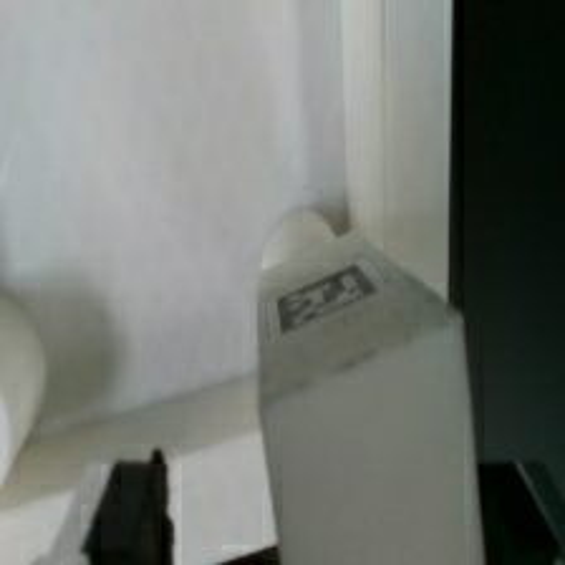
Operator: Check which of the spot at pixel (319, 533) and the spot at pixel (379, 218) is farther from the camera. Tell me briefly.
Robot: The spot at pixel (379, 218).
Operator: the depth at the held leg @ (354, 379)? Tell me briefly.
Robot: Close to 0.069 meters.
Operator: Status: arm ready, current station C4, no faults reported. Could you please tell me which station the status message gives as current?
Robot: Station C4
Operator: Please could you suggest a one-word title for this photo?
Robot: Gripping
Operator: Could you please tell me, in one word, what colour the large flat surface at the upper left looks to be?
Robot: White
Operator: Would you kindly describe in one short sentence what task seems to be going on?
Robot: A gripper seems to be holding or moving a pale block with a printed marker on it.
